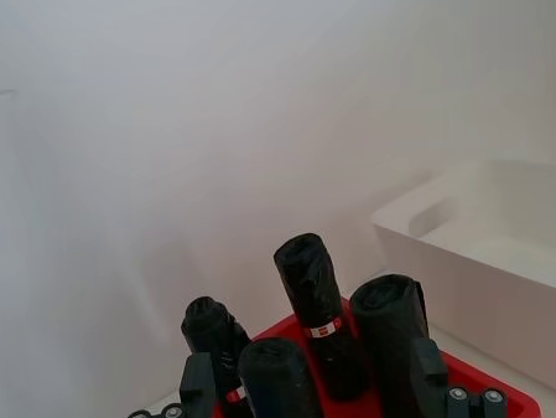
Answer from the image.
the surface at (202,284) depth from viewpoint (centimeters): 54
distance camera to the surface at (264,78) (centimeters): 52
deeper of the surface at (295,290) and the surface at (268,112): surface at (268,112)
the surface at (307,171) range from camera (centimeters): 57
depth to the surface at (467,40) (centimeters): 64
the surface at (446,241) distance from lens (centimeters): 59
